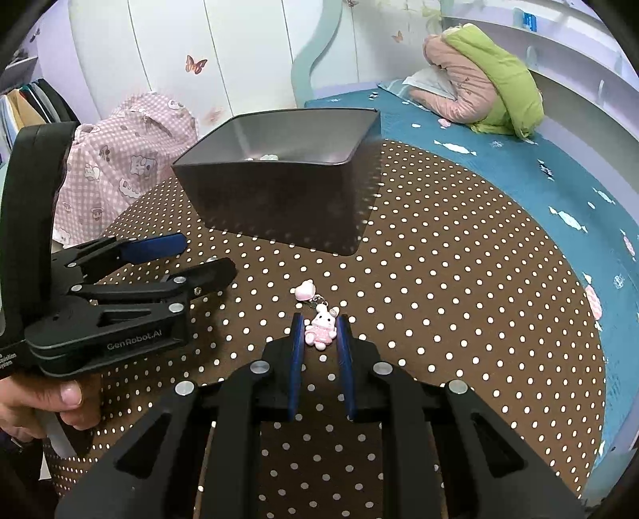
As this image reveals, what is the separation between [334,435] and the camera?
0.097 meters

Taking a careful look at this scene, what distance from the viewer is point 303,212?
5.76 inches

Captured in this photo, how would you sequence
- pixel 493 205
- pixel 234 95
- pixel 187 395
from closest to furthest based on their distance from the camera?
1. pixel 187 395
2. pixel 493 205
3. pixel 234 95

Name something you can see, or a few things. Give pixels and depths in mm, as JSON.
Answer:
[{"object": "pink bunny charm", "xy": [320, 329], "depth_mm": 128}]

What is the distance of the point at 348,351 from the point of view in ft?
0.289

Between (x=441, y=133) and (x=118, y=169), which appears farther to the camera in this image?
(x=441, y=133)

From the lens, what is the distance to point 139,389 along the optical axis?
4.64 inches

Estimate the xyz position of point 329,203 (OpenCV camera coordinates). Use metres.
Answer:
(0.006, -0.031, 0.133)

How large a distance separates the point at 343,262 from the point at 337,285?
0.018m

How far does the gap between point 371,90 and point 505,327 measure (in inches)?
64.08

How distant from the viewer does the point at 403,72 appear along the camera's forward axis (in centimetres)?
122.9

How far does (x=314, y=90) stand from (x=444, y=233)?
56.64 inches

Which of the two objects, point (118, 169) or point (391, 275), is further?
point (118, 169)

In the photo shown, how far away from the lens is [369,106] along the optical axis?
1090 mm

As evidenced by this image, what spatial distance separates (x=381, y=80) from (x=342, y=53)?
0.330 metres

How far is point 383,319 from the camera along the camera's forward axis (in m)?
0.132

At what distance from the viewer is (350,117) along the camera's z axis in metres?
0.172

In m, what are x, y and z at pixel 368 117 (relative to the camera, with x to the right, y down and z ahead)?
(0.038, -0.110, 0.166)
